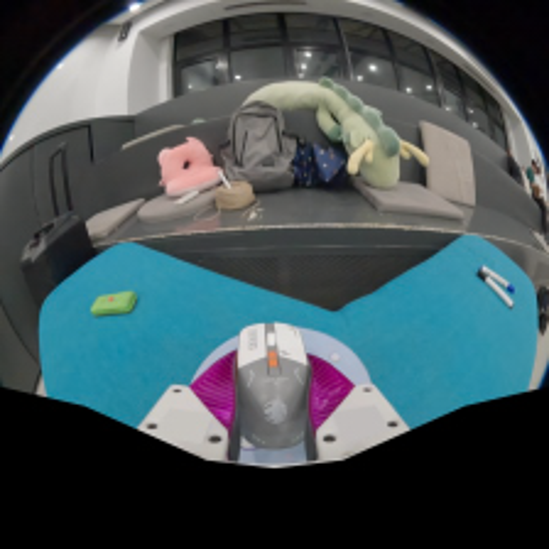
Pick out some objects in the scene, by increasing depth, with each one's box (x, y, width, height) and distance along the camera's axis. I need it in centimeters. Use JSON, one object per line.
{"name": "green rectangular case", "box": [91, 292, 46, 24], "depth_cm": 31.0}
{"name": "green dinosaur plush toy", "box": [245, 78, 184, 111], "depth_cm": 65.6}
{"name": "gray seat cushion", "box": [350, 176, 113, 45], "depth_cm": 71.4}
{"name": "gray seat cushion", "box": [137, 189, 79, 34], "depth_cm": 74.0}
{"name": "gray seat cushion", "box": [86, 199, 59, 44], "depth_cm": 77.1}
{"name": "gray backpack", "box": [221, 100, 76, 91], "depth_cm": 81.8}
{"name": "dark blue patterned cloth", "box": [292, 140, 56, 46], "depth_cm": 85.4}
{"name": "pink plush pillow", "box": [157, 137, 64, 59], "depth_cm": 94.8}

